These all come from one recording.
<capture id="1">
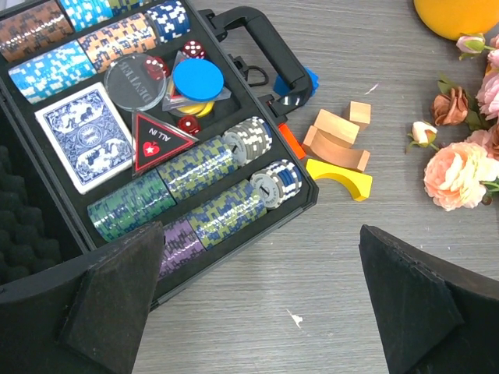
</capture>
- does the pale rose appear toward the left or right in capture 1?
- Right.
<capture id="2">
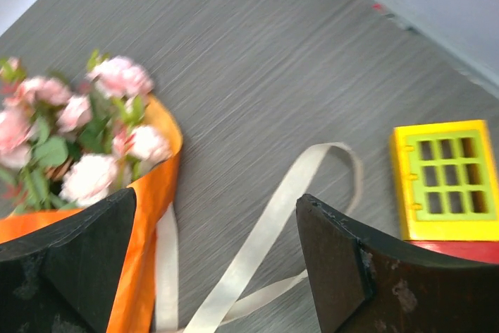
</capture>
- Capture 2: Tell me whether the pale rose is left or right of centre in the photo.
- Left.
